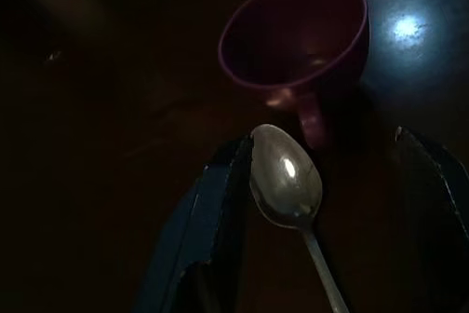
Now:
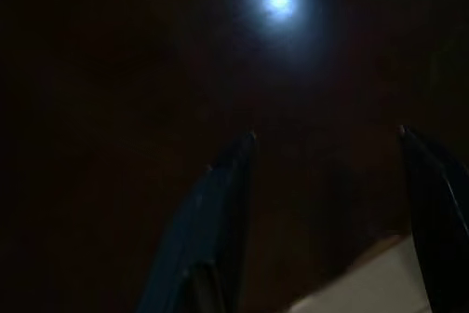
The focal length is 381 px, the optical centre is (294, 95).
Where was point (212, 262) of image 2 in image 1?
on the gripper
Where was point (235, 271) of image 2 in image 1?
on the gripper
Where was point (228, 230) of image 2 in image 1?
on the gripper
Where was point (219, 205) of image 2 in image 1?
on the gripper
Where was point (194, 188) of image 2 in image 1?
on the gripper
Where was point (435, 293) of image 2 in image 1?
on the gripper
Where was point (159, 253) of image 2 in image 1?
on the gripper
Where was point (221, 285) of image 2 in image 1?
on the gripper
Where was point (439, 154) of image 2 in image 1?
on the gripper
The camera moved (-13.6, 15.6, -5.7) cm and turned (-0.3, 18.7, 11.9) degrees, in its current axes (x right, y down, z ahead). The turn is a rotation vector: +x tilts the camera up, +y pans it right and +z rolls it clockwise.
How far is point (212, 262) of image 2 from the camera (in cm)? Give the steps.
In image 1: it moves with the camera, so can't triangulate
Estimated depth: about 6.6 cm
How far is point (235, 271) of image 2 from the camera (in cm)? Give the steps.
In image 1: it moves with the camera, so can't triangulate
Estimated depth: about 8.0 cm
